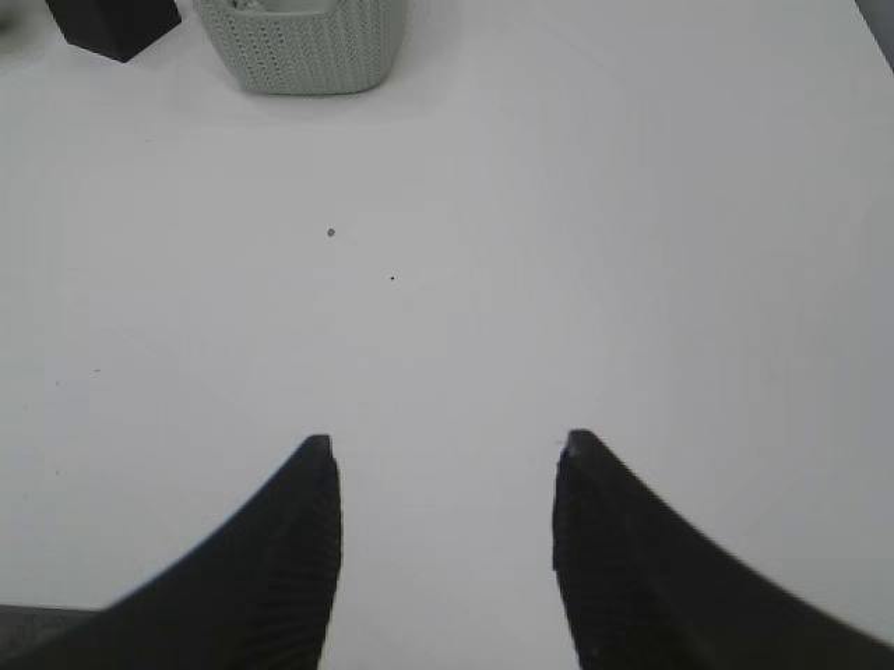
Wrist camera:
hand lateral shift for the basket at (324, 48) (millimetres; count right as positive)	-76
TCP approach offset of the basket (millimetres)	424
wrist cam up-down from the tool axis to the basket (millimetres; count up as positive)	39
